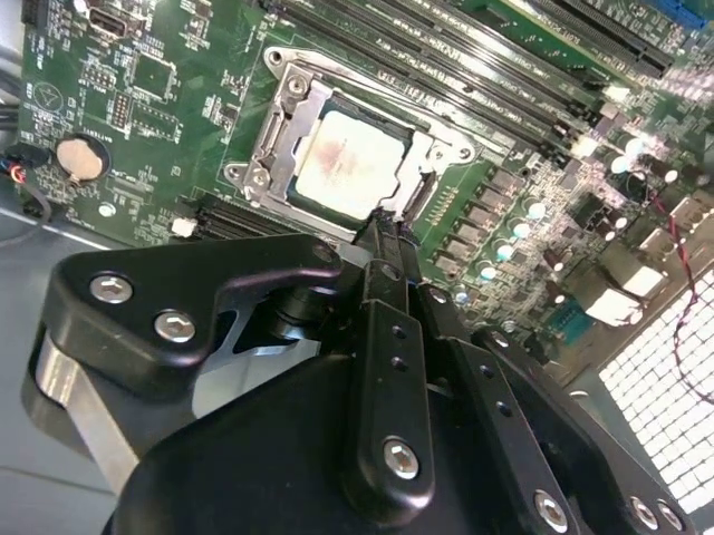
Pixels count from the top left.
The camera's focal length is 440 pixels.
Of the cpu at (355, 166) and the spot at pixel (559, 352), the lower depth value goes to the cpu at (355, 166).
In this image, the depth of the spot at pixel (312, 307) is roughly 11 cm.
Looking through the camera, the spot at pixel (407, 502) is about 6 cm away.
